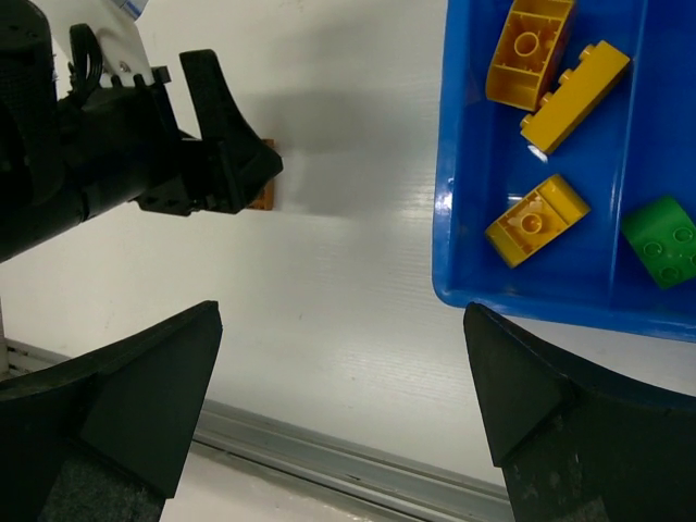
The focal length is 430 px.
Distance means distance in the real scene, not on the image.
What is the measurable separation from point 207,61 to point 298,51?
0.456ft

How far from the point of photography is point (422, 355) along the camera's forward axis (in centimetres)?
34.1

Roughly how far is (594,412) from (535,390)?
2.3cm

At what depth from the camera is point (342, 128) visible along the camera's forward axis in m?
0.352

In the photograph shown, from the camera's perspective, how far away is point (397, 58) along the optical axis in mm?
324

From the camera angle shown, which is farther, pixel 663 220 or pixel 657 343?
pixel 657 343

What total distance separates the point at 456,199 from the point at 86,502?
0.204 meters

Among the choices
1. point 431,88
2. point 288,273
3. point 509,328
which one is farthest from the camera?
point 288,273

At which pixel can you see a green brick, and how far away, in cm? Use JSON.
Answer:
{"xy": [663, 241], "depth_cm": 24.1}

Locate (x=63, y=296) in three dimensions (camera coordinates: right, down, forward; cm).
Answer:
(-39.5, 5.2, 56.7)

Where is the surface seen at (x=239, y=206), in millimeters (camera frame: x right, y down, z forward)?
(-79, -35, 285)

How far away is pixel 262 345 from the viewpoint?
0.416 m

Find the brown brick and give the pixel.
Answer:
[269,189]

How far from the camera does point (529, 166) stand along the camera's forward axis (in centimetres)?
28.8

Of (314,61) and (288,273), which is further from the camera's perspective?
(288,273)

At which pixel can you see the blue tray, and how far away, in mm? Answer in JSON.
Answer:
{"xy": [455, 131], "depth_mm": 230}

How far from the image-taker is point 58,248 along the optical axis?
1.837 ft

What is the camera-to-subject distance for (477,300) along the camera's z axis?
9.21 inches

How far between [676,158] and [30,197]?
13.62 inches

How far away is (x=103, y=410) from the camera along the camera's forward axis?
0.083 m
